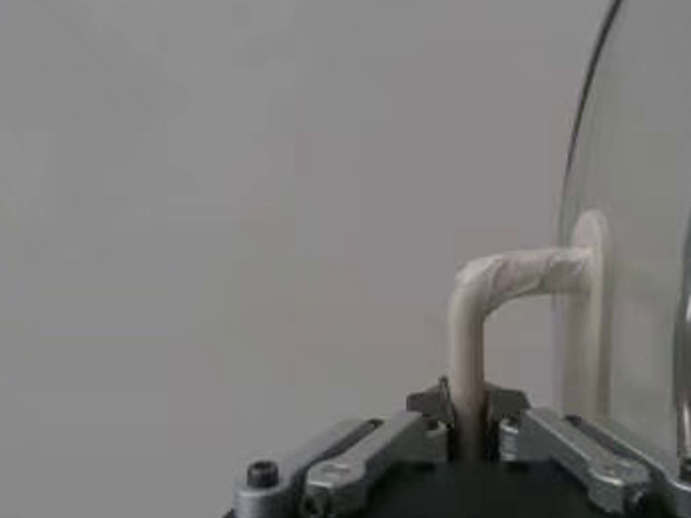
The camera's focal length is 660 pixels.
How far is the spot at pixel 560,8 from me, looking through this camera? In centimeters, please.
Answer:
around 50 centimeters
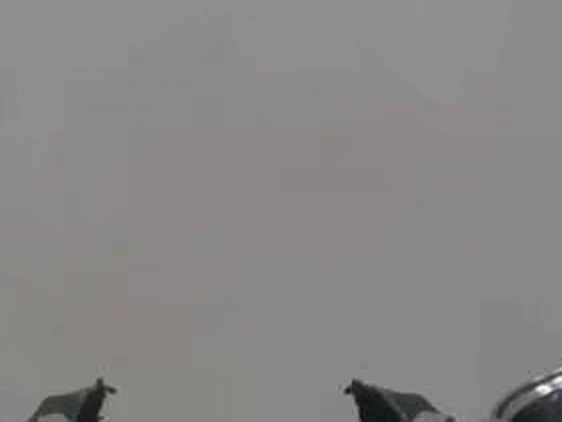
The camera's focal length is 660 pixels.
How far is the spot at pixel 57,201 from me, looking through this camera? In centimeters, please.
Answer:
around 69 centimeters
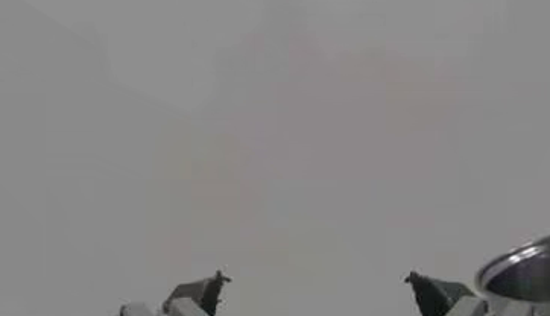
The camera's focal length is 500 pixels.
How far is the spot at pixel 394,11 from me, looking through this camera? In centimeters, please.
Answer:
around 68 centimeters
